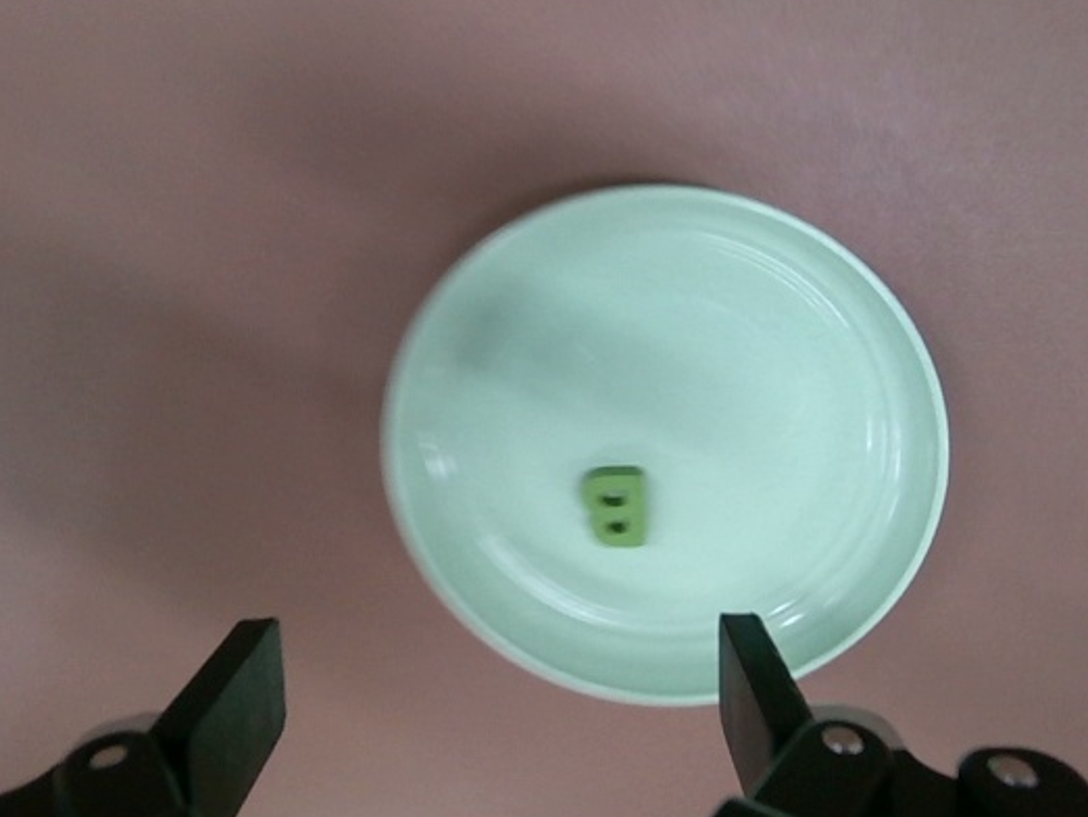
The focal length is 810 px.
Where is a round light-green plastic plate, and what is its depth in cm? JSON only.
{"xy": [688, 336], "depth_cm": 29.1}
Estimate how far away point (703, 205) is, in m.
0.26
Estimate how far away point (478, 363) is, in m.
0.30
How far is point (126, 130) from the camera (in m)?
0.30
